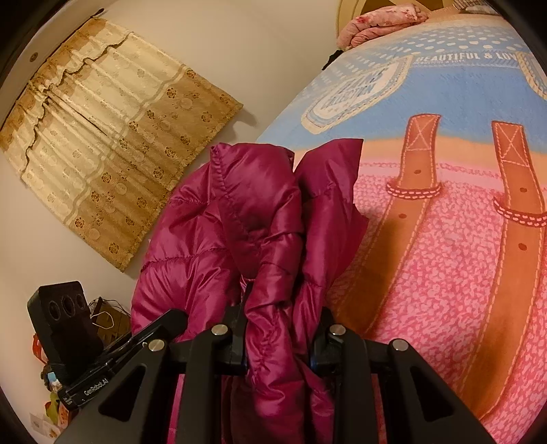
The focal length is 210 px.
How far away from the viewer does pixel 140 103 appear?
1.02 m

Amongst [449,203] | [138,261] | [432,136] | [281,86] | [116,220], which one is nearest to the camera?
[449,203]

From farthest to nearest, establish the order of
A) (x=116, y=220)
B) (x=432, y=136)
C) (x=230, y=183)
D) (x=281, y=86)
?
(x=281, y=86) → (x=116, y=220) → (x=432, y=136) → (x=230, y=183)

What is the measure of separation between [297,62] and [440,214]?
7.231ft

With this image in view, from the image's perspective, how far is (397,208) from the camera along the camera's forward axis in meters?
0.16

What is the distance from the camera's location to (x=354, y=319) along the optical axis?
0.14 m

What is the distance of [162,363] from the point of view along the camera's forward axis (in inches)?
2.10

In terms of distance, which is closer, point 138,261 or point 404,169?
point 404,169

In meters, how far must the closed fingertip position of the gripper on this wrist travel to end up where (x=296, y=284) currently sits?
0.04

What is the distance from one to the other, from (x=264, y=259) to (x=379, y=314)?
96 millimetres

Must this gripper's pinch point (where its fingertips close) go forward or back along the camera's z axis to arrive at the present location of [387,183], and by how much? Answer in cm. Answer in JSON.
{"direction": "forward", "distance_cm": 5.9}

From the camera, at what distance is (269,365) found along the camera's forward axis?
0.208 ft

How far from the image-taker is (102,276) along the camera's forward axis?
3.826ft

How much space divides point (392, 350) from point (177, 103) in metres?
1.64

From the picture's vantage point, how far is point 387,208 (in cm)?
17.1

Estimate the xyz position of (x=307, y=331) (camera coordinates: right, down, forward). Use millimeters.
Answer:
(12, 38, 76)

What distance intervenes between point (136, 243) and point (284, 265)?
154.6 cm

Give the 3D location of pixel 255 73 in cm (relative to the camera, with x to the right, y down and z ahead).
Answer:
(-17.9, -137.4, 140.6)

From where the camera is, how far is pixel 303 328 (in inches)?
2.95

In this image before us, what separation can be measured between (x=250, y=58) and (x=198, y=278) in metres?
1.99

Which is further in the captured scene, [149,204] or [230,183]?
[149,204]

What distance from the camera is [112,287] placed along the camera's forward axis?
1.22m

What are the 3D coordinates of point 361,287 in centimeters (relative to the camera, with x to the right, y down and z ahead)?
(6.5, 4.1, 14.9)

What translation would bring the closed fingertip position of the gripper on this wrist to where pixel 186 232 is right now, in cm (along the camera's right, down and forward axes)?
(-6.0, -3.8, 0.1)

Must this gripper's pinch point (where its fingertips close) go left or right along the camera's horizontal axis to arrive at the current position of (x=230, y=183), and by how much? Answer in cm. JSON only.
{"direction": "left", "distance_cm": 2.3}

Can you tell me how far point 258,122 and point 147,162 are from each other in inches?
36.29

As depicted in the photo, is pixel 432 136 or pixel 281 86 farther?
pixel 281 86
